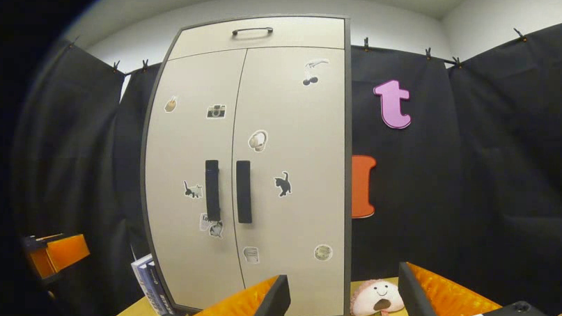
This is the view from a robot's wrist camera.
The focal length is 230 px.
**0.2 m: is the spot at pixel column 262, row 67 farther than that from the camera? Yes or no?**
yes

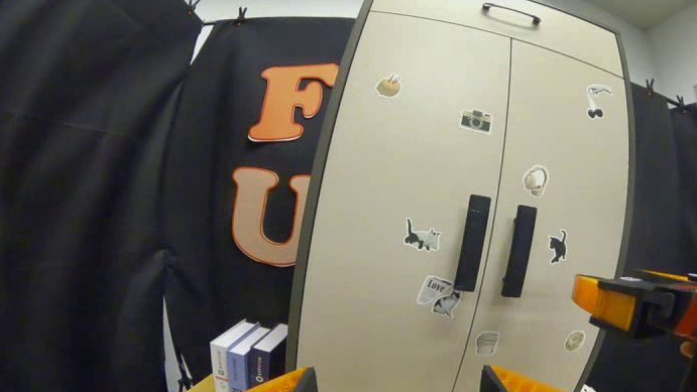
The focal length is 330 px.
**0.2 m: is the spot at pixel column 384, row 43 farther than that from the camera? Yes or no?**
yes

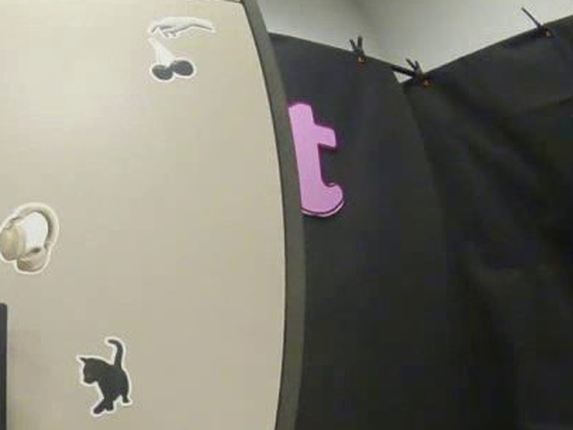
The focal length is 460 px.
**0.6 m: is the spot at pixel column 78, row 229 farther than that from the camera? Yes or no?**
no

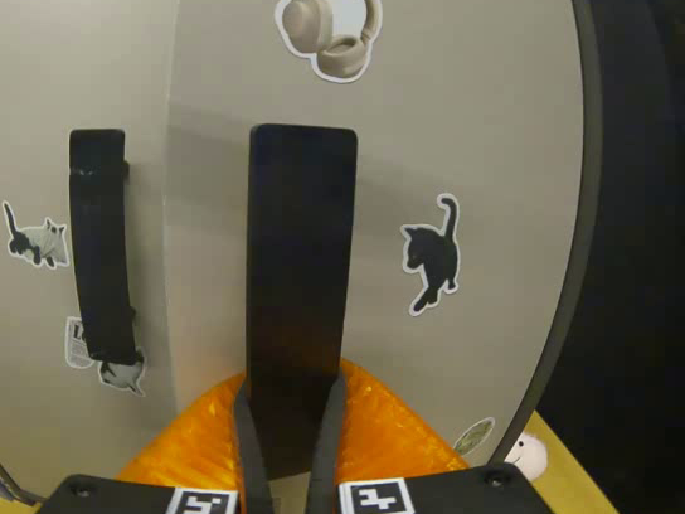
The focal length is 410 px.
**0.5 m: is the spot at pixel column 627, row 279 farther than that from the camera? Yes or no?**
yes

